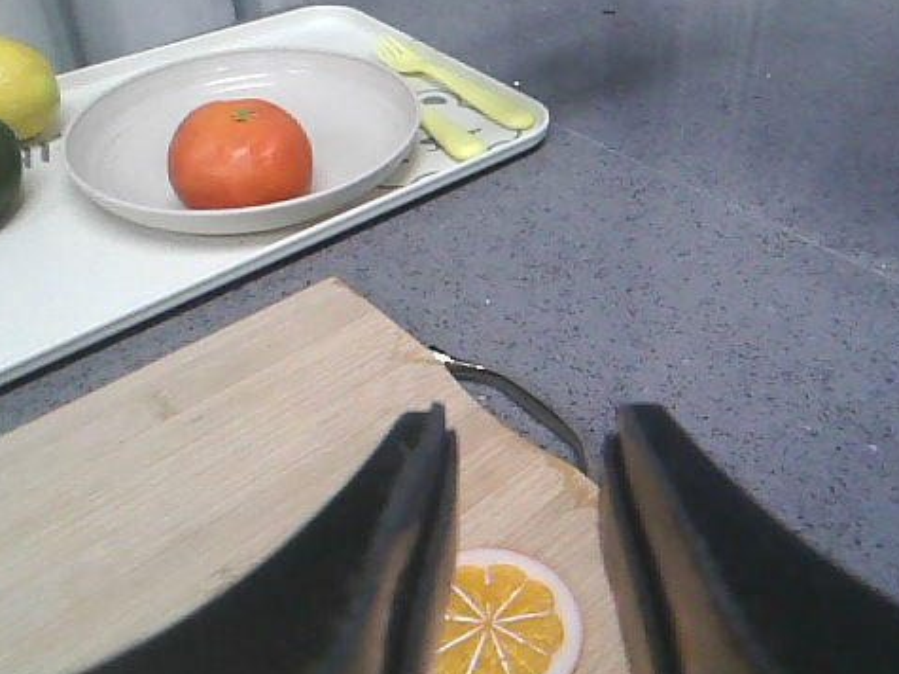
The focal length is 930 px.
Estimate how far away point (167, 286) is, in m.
0.45
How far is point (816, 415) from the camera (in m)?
0.39
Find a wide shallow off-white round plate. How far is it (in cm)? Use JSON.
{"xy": [358, 110], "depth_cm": 59.7}
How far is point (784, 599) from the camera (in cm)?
7.5
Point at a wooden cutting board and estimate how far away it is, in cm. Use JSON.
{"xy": [97, 523], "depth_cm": 32.6}
